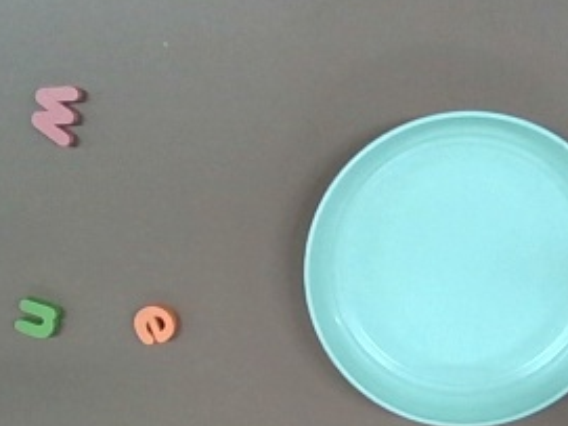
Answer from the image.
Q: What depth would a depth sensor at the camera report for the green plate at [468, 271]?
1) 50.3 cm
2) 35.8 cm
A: 1
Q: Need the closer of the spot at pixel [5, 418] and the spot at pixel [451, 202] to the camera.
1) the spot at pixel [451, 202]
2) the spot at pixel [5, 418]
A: 1
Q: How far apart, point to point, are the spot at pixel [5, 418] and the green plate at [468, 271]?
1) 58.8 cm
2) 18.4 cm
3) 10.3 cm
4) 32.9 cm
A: 4
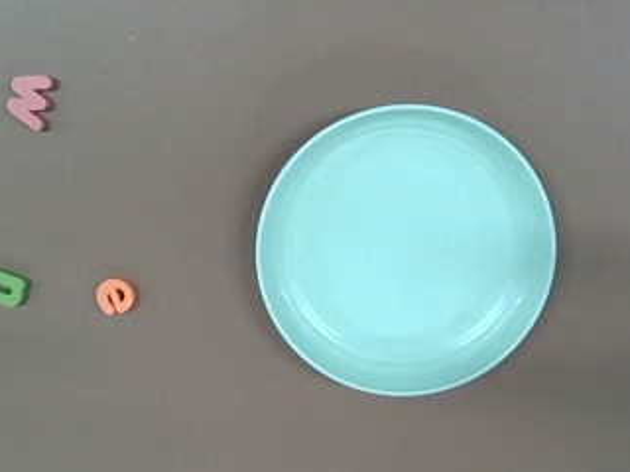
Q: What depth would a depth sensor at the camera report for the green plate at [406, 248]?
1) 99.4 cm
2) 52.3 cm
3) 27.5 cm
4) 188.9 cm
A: 2
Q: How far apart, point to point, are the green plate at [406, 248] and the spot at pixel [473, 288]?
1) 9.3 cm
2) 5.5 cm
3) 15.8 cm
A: 2
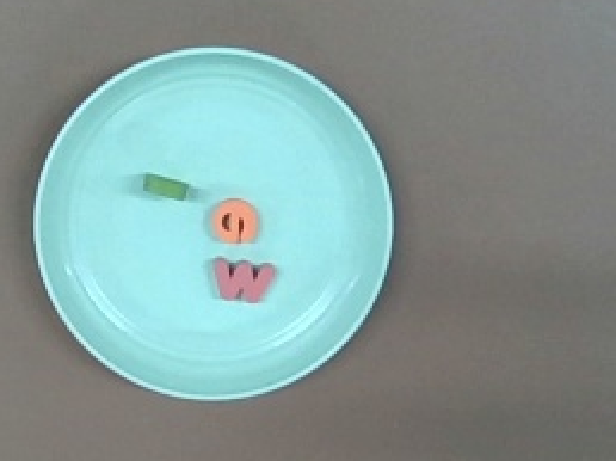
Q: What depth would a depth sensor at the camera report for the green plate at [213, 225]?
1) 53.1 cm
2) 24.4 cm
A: 1
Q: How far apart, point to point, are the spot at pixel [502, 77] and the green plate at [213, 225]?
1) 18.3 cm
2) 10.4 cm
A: 1
